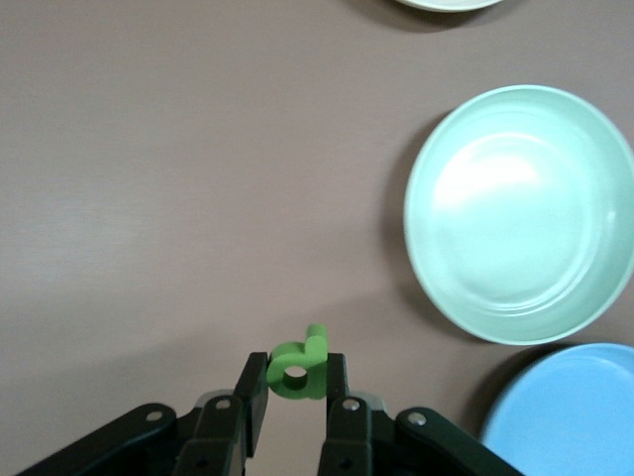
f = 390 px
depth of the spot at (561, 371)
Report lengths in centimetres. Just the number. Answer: 31.7
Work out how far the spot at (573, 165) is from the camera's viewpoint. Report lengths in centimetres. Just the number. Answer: 31.5
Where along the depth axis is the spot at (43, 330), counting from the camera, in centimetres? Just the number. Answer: 27.4
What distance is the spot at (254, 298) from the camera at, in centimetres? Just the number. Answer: 29.2
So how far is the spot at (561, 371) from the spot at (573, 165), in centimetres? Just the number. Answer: 17.1
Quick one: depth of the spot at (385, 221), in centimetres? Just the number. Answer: 30.4
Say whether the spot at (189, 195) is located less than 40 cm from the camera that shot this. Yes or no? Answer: yes
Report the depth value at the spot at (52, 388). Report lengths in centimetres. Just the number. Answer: 27.6
